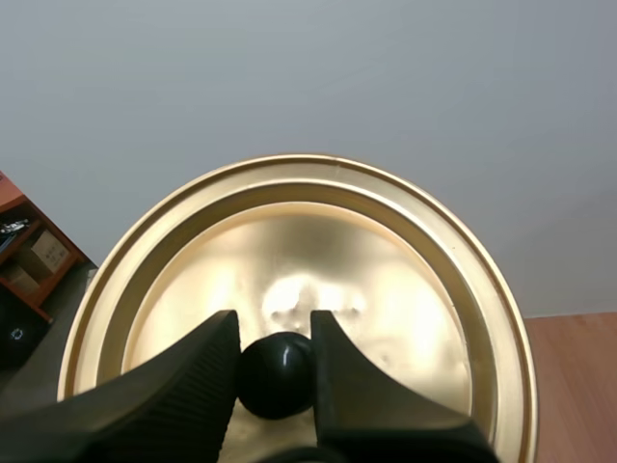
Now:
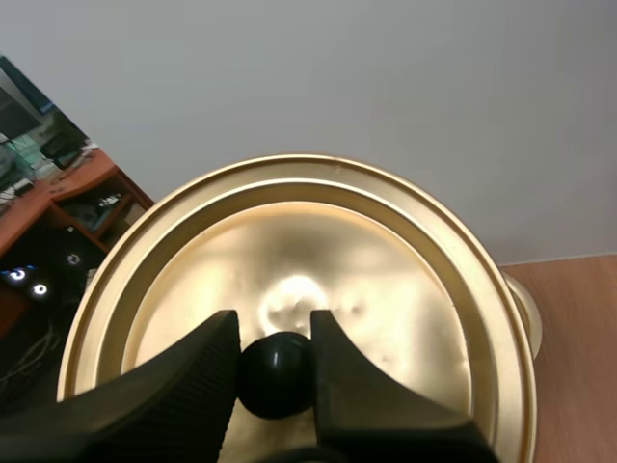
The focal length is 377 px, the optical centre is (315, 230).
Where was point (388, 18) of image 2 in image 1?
[324, 146]
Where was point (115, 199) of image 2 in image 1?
[20, 225]
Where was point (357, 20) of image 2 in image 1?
[299, 144]
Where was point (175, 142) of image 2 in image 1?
[126, 215]
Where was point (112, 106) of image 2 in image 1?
[66, 180]
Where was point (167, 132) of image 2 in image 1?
[119, 206]
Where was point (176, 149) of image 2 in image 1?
[126, 221]
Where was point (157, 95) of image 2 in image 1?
[115, 176]
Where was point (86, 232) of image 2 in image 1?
out of view
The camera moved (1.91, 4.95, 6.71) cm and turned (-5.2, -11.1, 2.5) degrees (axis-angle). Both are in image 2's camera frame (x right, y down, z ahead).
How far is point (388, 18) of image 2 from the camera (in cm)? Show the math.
In image 1: (324, 146)
Lens distortion: small
Without the rotation = (324, 146) rotated by (5.2, 11.1, -2.5) degrees = (395, 105)
Parallax in y = 105 − 18 = 87 px
Pixels from centre = 105 − 230 = -125 px
Depth = (focal length × move down − pixels from centre × move ahead) / parallax = (377 × 4.95 − (-125) × 6.71) / 87 = (1866.15 − (-838.75)) / 87 = 2704.9 / 87 = 31.1 cm
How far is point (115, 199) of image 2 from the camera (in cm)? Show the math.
In image 1: (20, 225)
Lens distortion: small
Without the rotation = (20, 225) rotated by (5.2, 11.1, -2.5) degrees = (122, 203)
Parallax in x = 122 − 115 = 7 px, too small to triangulate
Depth by eye ≈ 250.5 cm
